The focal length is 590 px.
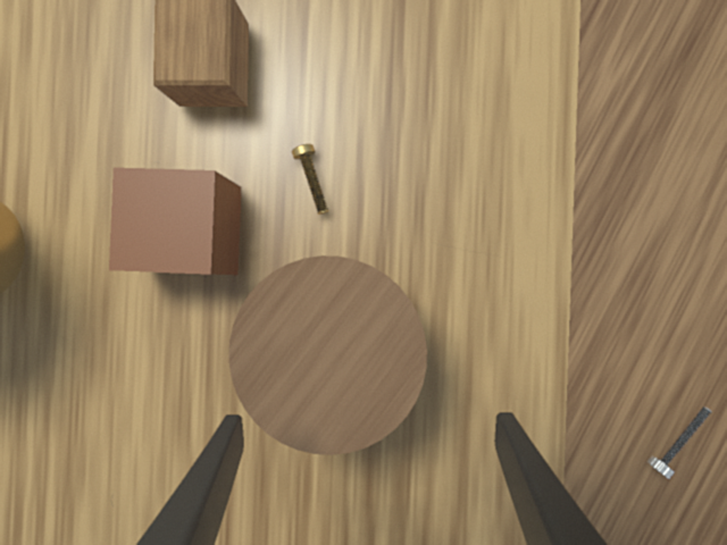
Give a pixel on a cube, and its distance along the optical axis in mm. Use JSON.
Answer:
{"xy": [174, 221], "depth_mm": 212}

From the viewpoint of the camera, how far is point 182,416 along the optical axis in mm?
249

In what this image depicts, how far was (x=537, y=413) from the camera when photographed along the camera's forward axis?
0.24 metres

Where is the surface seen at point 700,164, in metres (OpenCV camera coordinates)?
(0.138, -0.044, 0.242)

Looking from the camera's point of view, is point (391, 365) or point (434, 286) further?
point (434, 286)

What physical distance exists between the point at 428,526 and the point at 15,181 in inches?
8.97

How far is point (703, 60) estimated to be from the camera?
0.795 feet

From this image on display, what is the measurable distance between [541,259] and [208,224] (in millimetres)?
133

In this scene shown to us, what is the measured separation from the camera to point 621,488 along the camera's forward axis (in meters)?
0.24

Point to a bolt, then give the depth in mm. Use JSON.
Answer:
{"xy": [310, 175], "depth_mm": 241}

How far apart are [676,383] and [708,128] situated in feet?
0.34

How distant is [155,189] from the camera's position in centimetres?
21.3

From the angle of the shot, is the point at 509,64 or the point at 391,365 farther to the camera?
the point at 509,64

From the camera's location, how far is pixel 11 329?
0.25 metres

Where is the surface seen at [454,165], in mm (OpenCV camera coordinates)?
(38, -44, 245)

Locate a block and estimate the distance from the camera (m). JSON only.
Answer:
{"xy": [201, 52], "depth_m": 0.220}

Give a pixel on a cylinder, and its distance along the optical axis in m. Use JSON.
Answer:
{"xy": [327, 354], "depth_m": 0.183}

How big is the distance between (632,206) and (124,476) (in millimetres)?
240

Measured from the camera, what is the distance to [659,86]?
24.3 cm

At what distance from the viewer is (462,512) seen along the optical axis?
0.796 ft
